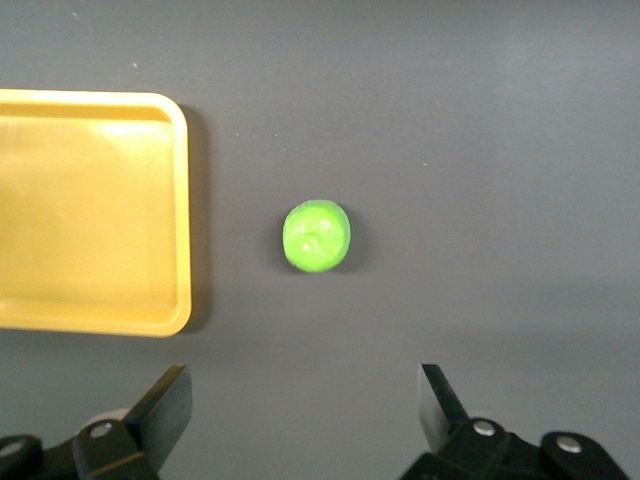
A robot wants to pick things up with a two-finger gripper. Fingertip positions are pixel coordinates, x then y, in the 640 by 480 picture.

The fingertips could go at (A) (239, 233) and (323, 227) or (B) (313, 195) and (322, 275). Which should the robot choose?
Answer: B

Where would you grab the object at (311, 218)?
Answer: [[277, 216], [355, 255]]

